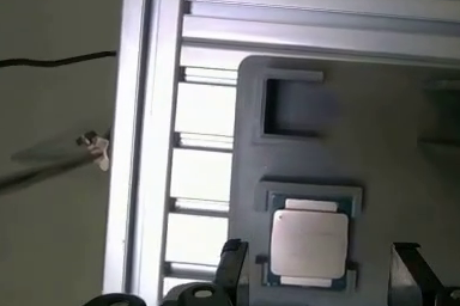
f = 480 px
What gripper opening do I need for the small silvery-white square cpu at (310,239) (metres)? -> Approximately 0.042 m.
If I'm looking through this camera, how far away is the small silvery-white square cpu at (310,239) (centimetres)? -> 26.4 cm.
